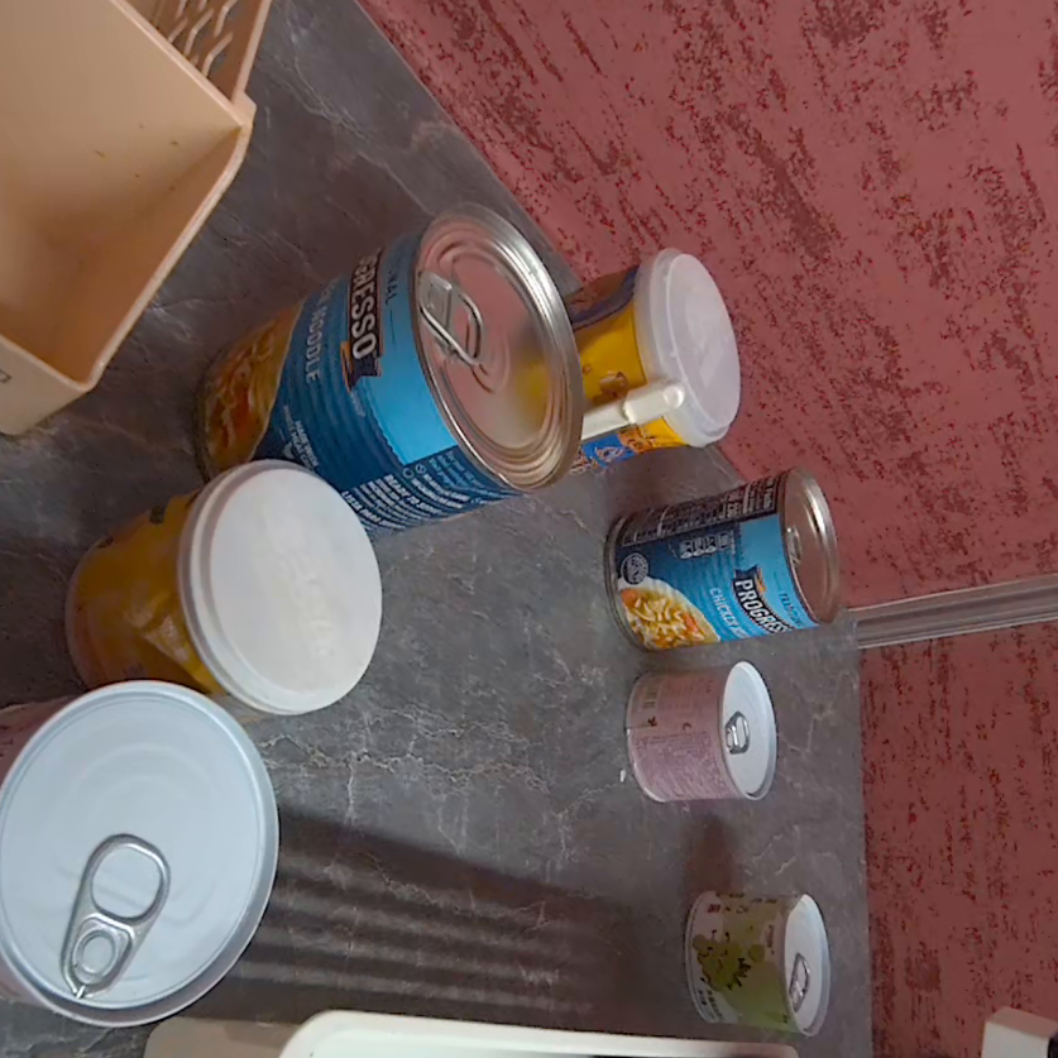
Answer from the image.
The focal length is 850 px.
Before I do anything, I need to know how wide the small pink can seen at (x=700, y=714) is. 9.1 cm
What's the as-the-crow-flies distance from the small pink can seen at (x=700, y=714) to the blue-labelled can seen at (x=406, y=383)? 30.2 cm
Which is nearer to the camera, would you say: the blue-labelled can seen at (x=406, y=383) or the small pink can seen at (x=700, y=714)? the blue-labelled can
